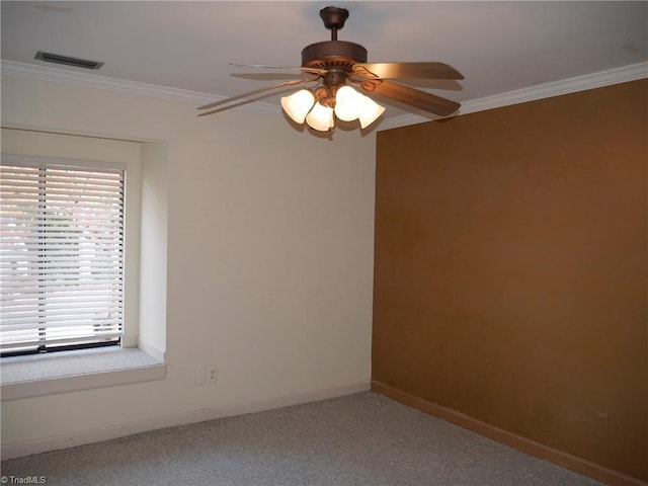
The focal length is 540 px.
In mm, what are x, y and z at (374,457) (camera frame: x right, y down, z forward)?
(320, 1367, 3467)

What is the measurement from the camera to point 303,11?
7.66ft

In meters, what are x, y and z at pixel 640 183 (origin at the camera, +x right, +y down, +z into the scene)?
(1.76, -0.33, 3.01)

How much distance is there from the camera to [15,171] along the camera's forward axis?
377 cm

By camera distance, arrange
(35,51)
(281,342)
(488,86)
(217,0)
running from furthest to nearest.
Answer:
(281,342) → (488,86) → (35,51) → (217,0)

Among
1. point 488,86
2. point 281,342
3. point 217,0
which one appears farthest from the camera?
point 281,342

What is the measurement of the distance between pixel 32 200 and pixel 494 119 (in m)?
3.30

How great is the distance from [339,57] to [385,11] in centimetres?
43

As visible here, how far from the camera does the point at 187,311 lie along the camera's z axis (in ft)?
12.8

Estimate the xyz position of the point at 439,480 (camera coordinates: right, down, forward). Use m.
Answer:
(0.68, 1.39, 3.17)

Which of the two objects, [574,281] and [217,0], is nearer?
[217,0]

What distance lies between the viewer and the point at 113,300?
4223 millimetres

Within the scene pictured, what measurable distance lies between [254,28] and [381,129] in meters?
2.27

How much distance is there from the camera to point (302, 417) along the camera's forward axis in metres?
4.12

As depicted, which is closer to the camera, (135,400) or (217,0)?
(217,0)

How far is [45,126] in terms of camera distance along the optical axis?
11.1ft

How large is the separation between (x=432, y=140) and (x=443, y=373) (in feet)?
5.92

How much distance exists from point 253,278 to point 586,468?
8.34 ft

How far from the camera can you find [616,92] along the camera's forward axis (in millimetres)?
3139

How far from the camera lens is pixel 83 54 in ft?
9.83

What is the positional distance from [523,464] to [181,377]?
2.36m

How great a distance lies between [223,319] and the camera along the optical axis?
13.3 ft
